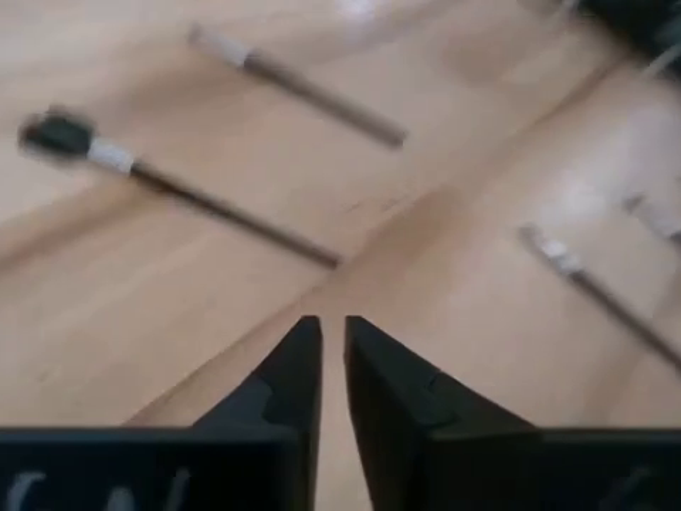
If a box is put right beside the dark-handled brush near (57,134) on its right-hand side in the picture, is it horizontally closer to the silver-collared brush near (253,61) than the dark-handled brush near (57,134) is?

yes

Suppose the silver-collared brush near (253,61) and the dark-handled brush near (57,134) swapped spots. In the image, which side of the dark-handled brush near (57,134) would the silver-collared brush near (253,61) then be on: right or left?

left

